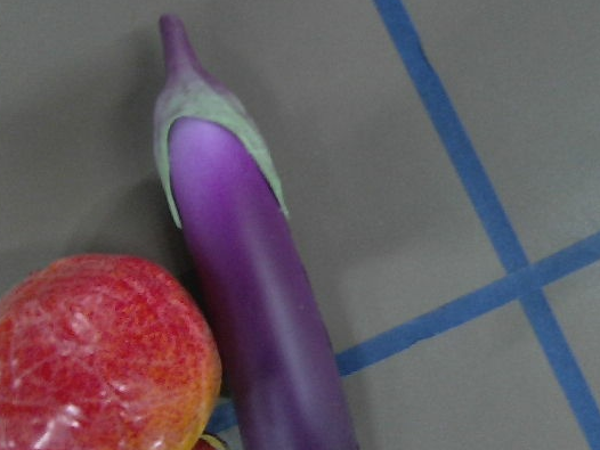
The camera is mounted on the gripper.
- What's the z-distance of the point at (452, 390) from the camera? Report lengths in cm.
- I'd estimate 20.9 centimeters.
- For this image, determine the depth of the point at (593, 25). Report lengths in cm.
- Estimated at 20.1 centimeters.
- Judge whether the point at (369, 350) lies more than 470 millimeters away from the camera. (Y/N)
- N.
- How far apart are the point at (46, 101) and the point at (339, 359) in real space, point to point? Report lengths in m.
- 0.157 meters
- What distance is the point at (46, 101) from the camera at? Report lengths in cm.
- It's about 21.5 centimeters away.
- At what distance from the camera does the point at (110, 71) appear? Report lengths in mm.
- 213 millimeters from the camera.
